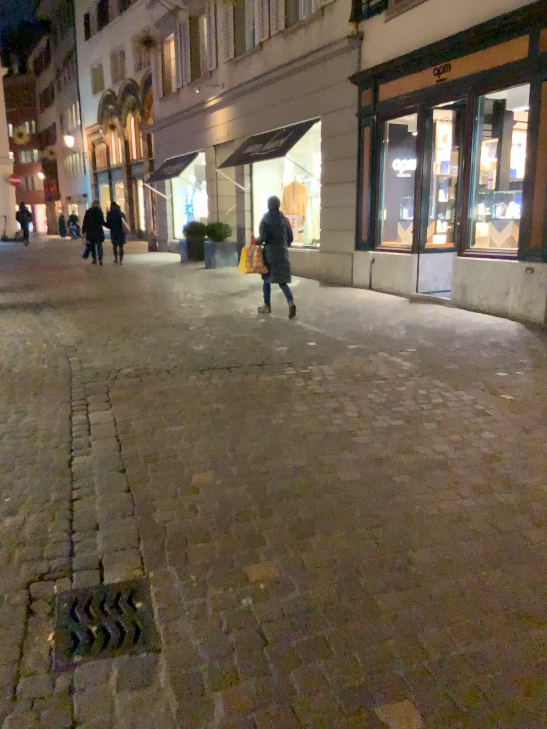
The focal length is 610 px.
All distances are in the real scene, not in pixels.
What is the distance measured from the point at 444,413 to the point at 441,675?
236 cm

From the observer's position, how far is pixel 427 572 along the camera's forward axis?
87.6 inches

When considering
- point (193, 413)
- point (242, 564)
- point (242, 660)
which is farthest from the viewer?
point (193, 413)

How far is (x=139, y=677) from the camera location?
1773mm

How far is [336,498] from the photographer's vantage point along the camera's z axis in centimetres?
280

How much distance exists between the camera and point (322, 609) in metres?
2.02

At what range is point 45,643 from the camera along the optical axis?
1909 millimetres

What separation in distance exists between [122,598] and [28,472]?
3.92 ft

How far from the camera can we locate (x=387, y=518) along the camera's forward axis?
262 centimetres

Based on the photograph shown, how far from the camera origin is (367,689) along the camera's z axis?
1.68 metres

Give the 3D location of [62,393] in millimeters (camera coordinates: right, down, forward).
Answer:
(-1510, 263, 4383)

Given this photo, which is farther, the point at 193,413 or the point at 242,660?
the point at 193,413

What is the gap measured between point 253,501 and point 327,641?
3.15 feet

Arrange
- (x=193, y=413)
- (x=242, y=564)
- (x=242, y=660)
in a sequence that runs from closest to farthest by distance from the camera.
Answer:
(x=242, y=660) < (x=242, y=564) < (x=193, y=413)

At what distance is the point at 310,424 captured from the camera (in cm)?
372

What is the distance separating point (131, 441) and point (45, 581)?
50.9 inches

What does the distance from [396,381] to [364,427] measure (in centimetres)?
99

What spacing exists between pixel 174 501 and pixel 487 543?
136 cm

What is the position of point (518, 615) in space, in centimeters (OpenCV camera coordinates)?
(81, 85, 200)

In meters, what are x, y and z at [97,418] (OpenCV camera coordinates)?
(-1.11, 0.39, 3.85)

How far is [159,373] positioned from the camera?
482 cm
